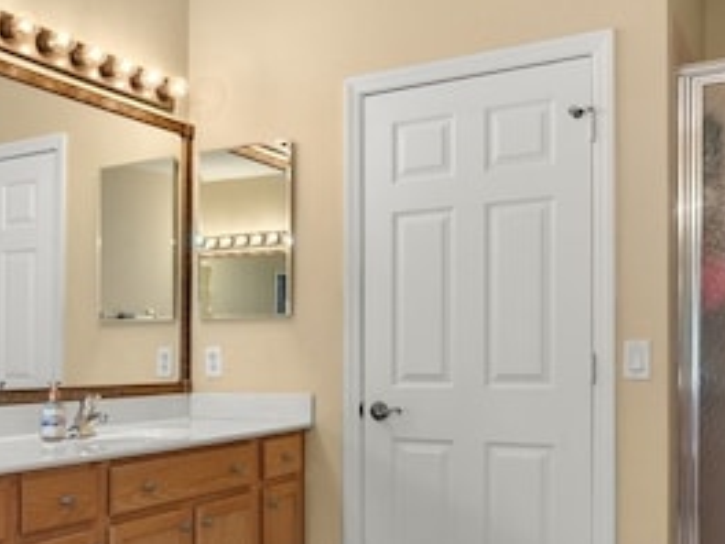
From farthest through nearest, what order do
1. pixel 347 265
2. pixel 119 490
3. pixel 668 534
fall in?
pixel 347 265
pixel 668 534
pixel 119 490

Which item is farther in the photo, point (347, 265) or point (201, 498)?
point (347, 265)

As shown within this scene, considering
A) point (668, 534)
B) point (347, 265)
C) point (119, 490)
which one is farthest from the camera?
point (347, 265)

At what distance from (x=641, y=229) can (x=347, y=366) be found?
1.06m

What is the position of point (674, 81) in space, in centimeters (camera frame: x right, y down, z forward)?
(95, -57, 298)

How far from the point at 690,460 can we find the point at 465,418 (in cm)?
70

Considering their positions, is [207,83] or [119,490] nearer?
[119,490]

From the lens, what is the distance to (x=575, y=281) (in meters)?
2.89

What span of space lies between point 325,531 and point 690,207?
163 centimetres

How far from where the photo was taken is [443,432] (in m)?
3.02

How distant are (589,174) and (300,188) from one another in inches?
40.2

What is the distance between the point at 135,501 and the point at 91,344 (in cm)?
79

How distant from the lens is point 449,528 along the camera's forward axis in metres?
2.98

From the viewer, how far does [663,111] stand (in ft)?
9.39

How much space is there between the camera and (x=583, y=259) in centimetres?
289

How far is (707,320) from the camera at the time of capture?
2922 mm

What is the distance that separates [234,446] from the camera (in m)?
2.79

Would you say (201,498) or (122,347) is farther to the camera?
(122,347)

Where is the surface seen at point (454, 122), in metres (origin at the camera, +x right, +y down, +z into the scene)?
(0.29, -0.49, 3.12)

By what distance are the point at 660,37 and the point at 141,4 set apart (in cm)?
179

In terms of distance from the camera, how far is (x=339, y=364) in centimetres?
320

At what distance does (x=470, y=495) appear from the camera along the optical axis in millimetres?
2960

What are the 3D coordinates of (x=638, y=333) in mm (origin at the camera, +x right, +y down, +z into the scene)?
(822, 199, 2805)
